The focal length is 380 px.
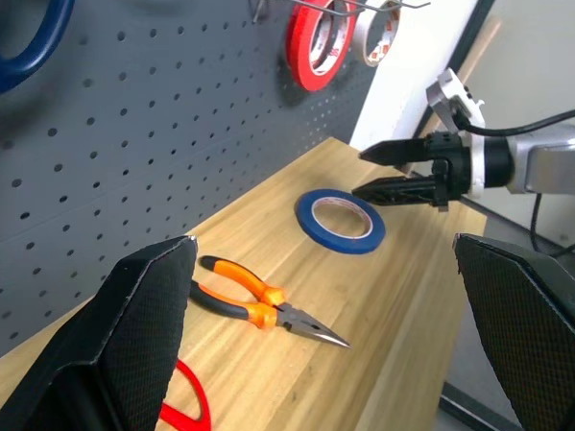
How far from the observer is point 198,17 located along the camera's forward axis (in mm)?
261

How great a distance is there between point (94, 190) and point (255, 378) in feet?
0.614

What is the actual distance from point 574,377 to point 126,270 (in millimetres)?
81

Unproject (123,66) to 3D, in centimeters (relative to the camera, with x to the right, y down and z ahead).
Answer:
(-10.1, -9.2, 23.2)

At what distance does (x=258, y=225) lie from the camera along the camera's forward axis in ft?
1.426

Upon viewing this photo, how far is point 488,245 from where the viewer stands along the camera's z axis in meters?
0.089

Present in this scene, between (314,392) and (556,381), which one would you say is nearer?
(556,381)

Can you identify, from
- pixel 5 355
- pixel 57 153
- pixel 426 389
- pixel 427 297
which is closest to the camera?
pixel 57 153

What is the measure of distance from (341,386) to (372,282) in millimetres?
131

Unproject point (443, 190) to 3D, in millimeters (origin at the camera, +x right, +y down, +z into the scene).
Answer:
(155, -25, 374)

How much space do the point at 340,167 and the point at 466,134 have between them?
0.789ft

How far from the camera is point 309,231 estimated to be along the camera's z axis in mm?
439

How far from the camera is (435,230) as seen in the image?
0.521 metres

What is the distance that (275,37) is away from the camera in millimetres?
355

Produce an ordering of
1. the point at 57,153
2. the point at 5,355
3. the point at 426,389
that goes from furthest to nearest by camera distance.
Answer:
the point at 426,389
the point at 5,355
the point at 57,153

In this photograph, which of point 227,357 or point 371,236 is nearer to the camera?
point 227,357

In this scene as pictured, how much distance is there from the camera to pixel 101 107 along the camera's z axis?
233 mm

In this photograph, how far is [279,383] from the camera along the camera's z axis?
0.986 ft

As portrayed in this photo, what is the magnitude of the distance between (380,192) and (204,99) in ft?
0.693

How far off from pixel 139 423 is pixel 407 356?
1.073 ft

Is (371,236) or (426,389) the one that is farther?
(371,236)

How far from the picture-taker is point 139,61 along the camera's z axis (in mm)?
240

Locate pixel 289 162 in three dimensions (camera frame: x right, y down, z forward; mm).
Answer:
(2, -76, 547)
